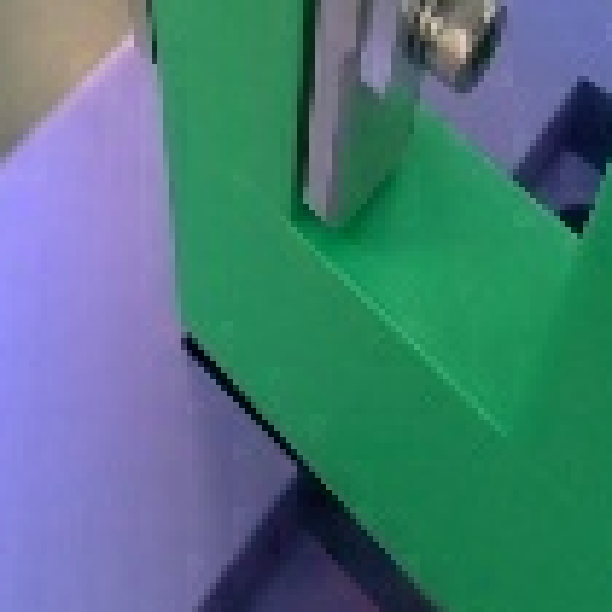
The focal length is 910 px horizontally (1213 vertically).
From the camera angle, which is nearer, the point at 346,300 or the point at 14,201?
the point at 346,300

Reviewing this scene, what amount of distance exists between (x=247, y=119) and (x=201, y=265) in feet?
0.13

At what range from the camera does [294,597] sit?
0.20 m

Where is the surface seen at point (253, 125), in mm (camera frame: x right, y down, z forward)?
(-8, -21, 139)

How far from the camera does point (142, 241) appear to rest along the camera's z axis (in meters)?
0.21

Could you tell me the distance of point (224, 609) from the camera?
18.7 centimetres

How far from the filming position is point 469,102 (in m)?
0.23

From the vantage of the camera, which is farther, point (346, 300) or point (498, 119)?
point (498, 119)

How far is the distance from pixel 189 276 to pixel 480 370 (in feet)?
0.21

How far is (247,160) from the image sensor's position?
145 millimetres

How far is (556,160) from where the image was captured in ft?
0.80

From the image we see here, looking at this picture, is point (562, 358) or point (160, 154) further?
point (160, 154)

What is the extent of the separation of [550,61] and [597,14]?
18 millimetres

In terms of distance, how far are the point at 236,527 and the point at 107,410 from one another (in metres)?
0.04

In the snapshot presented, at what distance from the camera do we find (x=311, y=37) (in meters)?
0.12

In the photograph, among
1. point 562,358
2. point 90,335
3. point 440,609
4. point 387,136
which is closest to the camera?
point 562,358

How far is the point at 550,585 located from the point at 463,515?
1.6 centimetres

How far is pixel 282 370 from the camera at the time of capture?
173 millimetres

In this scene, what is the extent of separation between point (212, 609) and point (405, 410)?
0.06 metres

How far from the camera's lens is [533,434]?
130mm

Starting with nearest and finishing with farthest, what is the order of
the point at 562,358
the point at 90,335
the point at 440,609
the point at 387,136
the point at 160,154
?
the point at 562,358 → the point at 387,136 → the point at 440,609 → the point at 90,335 → the point at 160,154

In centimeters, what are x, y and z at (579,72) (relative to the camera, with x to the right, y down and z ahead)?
(6.8, -4.4, 23.5)

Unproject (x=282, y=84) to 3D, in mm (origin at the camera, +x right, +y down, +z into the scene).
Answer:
(-3, -24, 129)
